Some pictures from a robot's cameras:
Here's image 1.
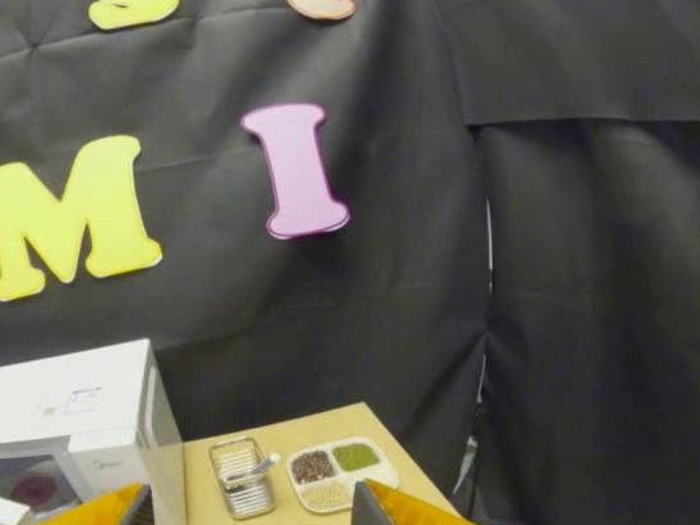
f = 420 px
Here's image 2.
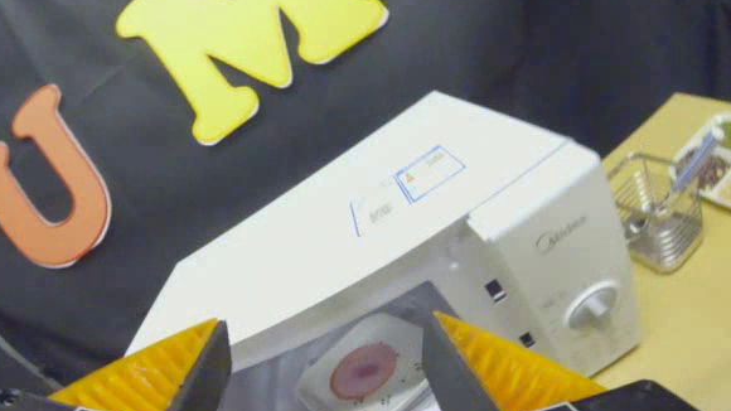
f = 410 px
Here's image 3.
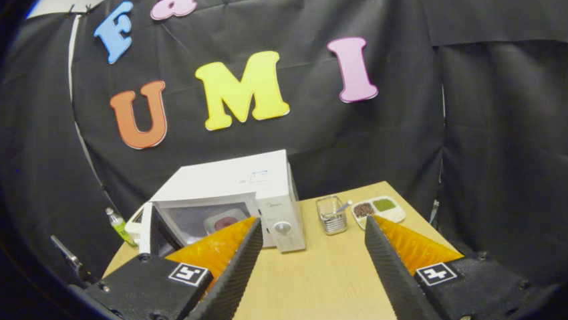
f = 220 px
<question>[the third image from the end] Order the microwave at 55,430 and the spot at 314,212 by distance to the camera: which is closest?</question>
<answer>microwave at 55,430</answer>
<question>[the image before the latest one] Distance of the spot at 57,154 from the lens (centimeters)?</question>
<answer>54.0</answer>
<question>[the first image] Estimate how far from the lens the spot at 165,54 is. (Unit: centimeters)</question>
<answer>68.5</answer>
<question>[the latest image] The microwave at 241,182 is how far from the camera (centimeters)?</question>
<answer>60.4</answer>
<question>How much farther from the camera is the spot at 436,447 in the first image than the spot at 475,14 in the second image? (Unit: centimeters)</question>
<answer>49.7</answer>
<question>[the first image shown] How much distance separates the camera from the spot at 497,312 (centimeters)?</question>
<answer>98.5</answer>
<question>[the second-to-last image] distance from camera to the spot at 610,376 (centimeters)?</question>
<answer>30.6</answer>
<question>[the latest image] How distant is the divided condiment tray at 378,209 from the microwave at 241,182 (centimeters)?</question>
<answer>47.8</answer>
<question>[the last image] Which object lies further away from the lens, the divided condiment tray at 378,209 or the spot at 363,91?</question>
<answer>spot at 363,91</answer>
